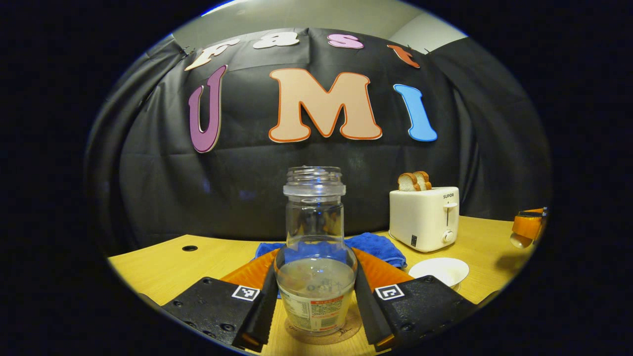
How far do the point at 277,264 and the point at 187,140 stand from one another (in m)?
0.57

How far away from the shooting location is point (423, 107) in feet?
1.55

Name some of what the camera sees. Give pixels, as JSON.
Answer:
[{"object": "round cork coaster", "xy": [346, 330]}]

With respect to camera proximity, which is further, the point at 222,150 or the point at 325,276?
the point at 222,150

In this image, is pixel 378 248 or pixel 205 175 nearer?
pixel 378 248

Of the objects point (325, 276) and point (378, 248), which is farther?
point (378, 248)

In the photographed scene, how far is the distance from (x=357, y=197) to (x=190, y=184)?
553 mm

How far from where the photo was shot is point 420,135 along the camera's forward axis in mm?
462

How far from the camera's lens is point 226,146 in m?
0.41

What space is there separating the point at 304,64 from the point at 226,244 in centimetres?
76.0

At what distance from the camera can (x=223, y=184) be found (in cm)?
42.5

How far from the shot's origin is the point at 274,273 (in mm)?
93

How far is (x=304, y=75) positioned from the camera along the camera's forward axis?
16.10 inches

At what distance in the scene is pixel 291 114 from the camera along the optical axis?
414 millimetres

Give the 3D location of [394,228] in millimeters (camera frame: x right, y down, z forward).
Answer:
(231, 158, 403)

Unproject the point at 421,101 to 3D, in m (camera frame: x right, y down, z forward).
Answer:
(0.441, -0.375, 0.473)

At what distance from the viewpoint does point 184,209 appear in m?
0.41

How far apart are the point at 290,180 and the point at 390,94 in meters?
0.60
